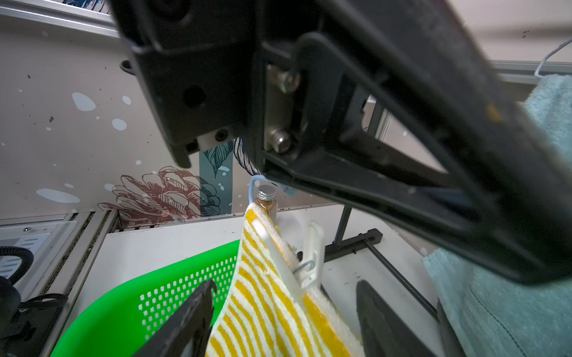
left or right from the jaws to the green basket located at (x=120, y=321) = left
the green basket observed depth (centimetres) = 23.6
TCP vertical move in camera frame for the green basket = down
